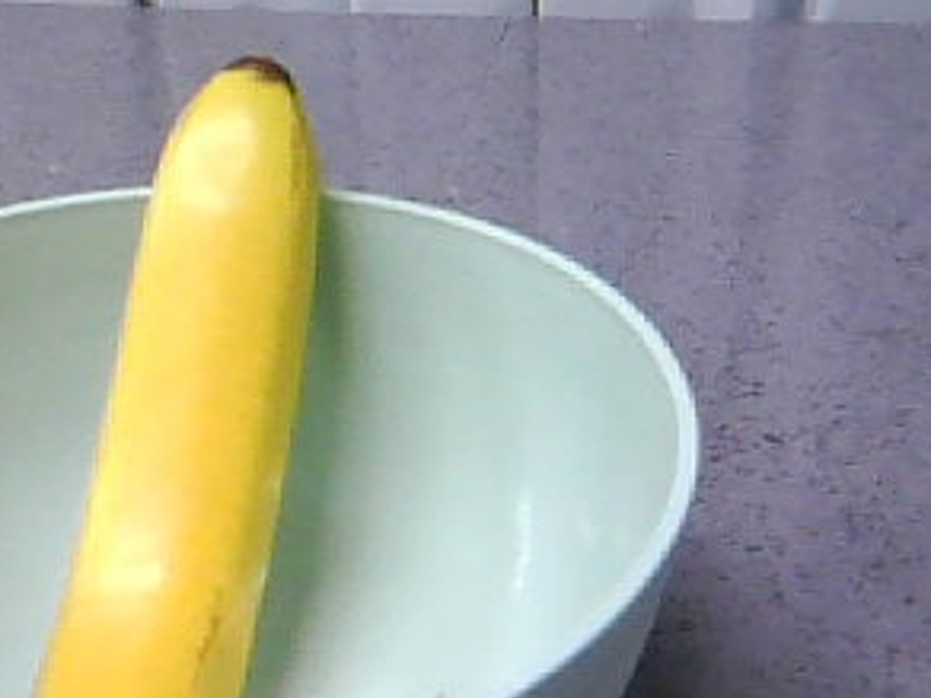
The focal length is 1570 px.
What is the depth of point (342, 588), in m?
0.365
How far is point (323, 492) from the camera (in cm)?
37.0
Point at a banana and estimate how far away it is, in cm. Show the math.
Location: (141, 677)
Edges: (104, 426), (283, 469)
Apparent size = sqrt((283 - 104)^2 + (469 - 426)^2) = 184 px
Real size ≈ 3.8 cm
Distance from the camera = focal length * real size / apparent size = 1570 * 3.8 / 184 = 32.4 cm
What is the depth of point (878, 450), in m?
0.433
